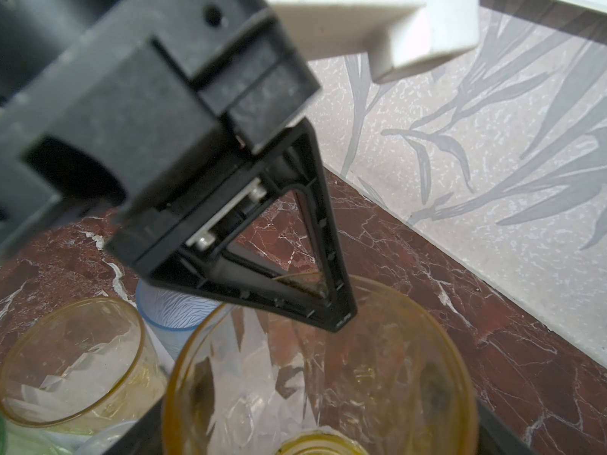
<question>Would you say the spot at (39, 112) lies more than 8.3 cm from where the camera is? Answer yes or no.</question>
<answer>no</answer>
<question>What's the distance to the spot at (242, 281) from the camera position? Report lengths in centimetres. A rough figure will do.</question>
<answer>9 cm</answer>
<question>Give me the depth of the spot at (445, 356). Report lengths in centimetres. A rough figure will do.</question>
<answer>8 cm</answer>
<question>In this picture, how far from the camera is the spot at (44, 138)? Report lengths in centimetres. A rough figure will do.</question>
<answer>4 cm</answer>
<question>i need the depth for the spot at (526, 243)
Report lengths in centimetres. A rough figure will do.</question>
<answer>44 cm</answer>
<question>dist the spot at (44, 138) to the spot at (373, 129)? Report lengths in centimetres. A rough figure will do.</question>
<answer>59 cm</answer>
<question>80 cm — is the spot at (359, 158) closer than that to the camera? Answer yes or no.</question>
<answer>yes</answer>
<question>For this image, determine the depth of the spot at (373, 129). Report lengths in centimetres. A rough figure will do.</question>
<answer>56 cm</answer>
